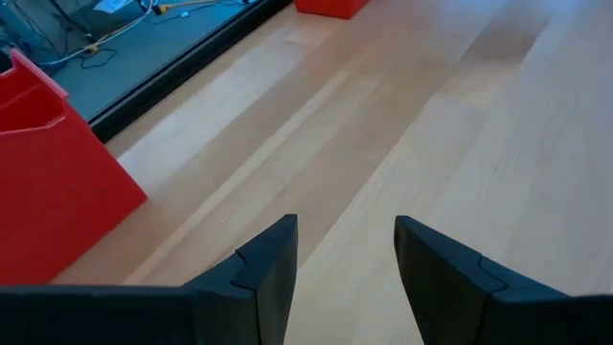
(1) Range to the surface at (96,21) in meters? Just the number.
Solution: 2.78
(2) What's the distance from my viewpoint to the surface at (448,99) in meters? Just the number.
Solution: 0.26
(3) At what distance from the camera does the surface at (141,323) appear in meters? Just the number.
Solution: 0.04
